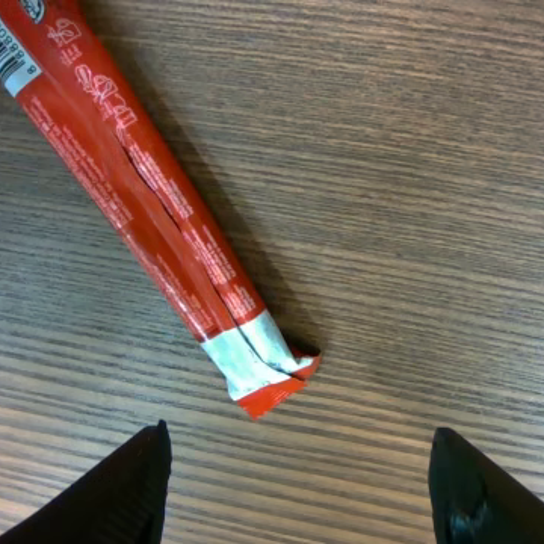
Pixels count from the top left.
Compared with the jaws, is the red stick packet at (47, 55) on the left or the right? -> Left for the red stick packet at (47, 55).
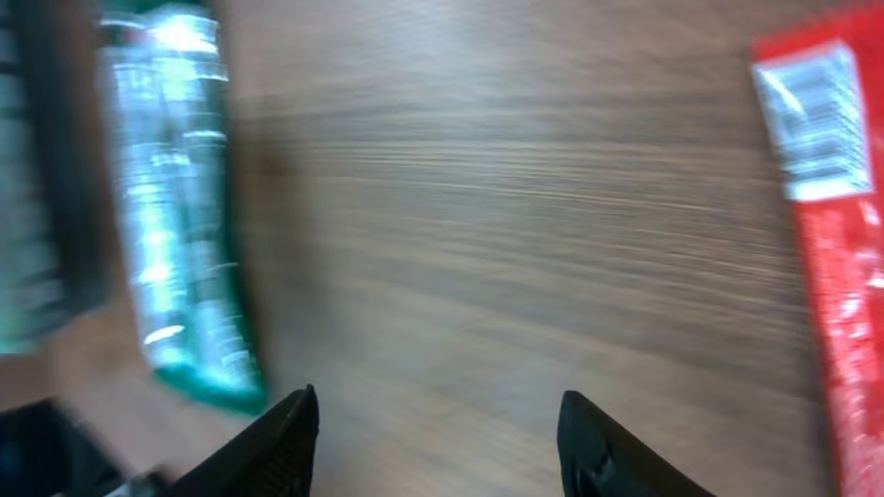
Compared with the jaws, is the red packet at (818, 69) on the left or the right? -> Right for the red packet at (818, 69).
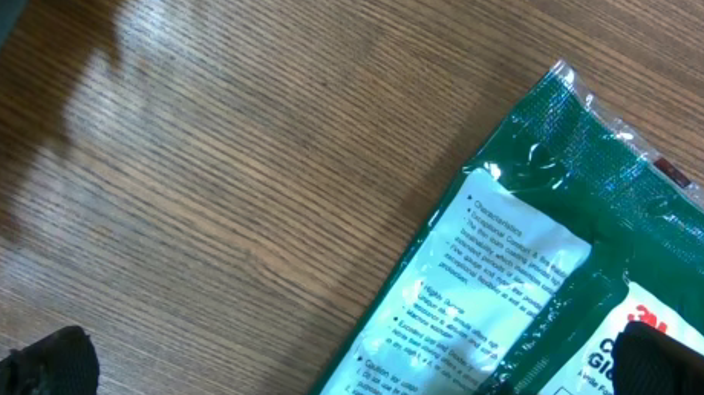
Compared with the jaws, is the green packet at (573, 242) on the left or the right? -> Right for the green packet at (573, 242).
